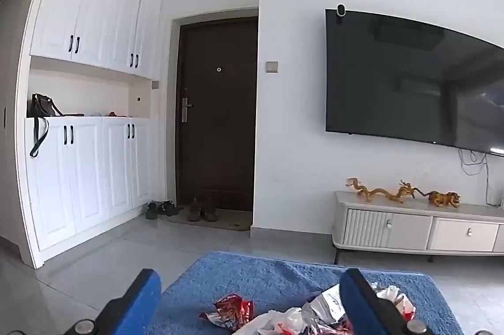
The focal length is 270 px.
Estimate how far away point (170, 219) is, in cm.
236.2
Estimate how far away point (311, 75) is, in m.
1.667
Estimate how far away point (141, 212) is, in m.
2.434
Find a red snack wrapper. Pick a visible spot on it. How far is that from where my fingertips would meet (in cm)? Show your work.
Where the fingertips would meet: pixel (250, 268), depth ≈ 13.1 cm
Red snack wrapper: pixel (235, 311), depth ≈ 40.7 cm
Ahead = object depth - fingertip depth = 40.7 - 13.1 = 27.6 cm
Right of the fingertips ≈ -2.3 cm
Down from the fingertips ≈ 14.7 cm
Straight-line distance = √(ahead² + right² + down²) = √(27.6² + (-2.3)² + 14.7²) = 31.4 cm
